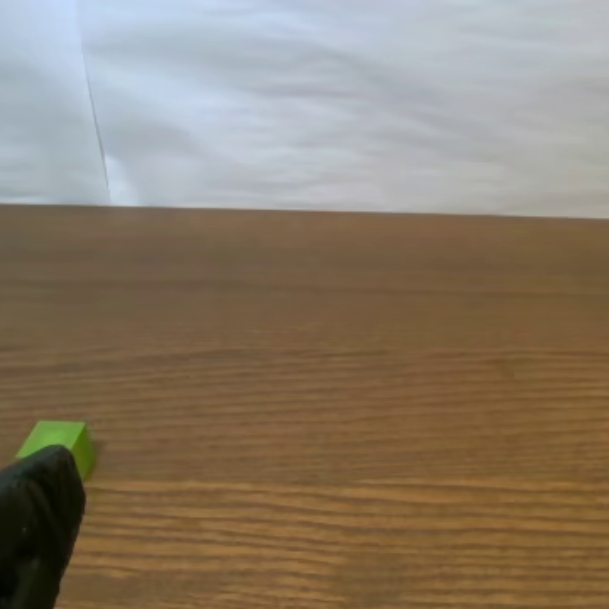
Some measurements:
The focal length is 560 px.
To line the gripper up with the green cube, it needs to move 16.7 centimetres to the left.
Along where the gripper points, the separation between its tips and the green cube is 16.0 centimetres.
